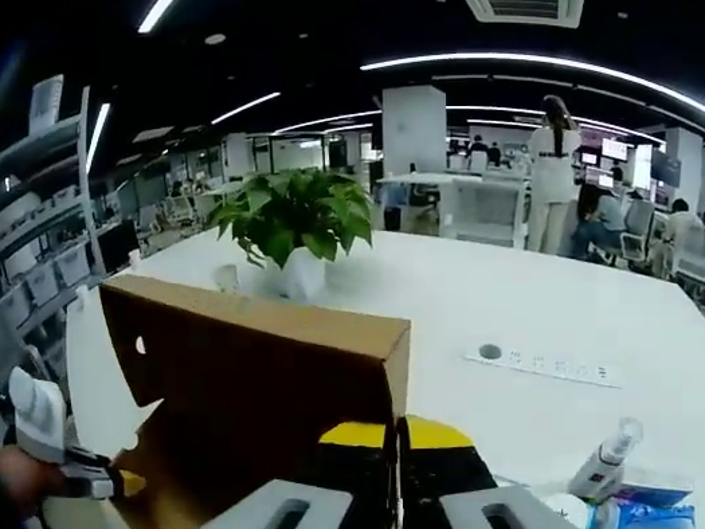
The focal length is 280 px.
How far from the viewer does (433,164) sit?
4927 millimetres

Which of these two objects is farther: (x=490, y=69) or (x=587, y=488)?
(x=490, y=69)

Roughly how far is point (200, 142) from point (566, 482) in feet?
22.602

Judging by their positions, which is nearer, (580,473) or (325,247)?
(580,473)

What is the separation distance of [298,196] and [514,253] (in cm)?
70.8

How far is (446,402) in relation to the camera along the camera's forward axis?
1.118 feet

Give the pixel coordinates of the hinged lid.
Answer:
(261, 356)

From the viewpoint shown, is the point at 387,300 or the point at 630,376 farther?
the point at 387,300

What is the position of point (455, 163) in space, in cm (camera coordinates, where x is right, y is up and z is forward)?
(195.6, 202.7, 505.3)

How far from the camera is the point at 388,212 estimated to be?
13.451ft

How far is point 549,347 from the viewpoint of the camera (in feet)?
1.307

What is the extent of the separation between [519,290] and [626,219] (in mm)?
2751

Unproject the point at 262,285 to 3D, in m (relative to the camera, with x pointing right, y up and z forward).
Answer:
(-0.253, -0.055, 0.766)

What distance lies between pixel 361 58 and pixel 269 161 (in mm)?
2971

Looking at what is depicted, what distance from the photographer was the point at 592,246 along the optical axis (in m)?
2.022

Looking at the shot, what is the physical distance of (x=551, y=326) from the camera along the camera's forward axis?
45.2 cm

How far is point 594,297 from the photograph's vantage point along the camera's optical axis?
51.9 cm

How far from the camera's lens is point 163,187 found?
482.7 cm
